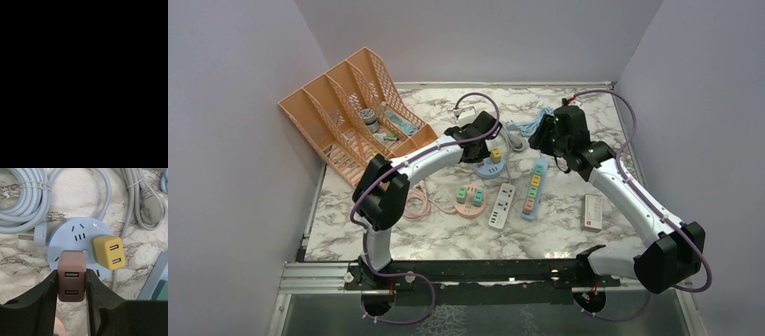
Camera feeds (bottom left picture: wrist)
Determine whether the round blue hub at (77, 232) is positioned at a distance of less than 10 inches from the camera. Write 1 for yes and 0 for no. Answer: 1
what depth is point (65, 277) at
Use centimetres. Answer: approx. 13.2 centimetres
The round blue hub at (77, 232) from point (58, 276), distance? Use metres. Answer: approx. 0.098 metres
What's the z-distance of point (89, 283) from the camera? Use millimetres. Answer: approx. 106 millimetres
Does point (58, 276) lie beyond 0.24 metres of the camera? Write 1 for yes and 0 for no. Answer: 0
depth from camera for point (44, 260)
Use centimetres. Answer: approx. 23.7 centimetres
